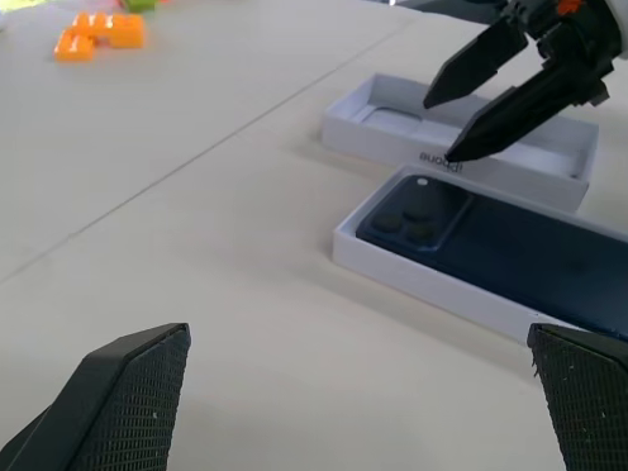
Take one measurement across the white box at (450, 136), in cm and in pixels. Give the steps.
Physical size ≈ 18.0 cm
Endpoints: (329, 107), (591, 170)
Size in pixels = √((591 − 329)² + (170 − 107)²) = 269 px
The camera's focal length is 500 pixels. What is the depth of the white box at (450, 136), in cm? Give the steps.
Distance from the camera = focal length × physical size / size in pixels = 500 × 18.0 / 269 = 33.5 cm
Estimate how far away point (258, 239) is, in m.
0.27
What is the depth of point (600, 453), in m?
0.08
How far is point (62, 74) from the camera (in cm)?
42.6
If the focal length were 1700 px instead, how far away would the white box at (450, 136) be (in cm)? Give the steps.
Distance from the camera = focal length × physical size / size in pixels = 1700 × 18.0 / 269 = 113.8 cm
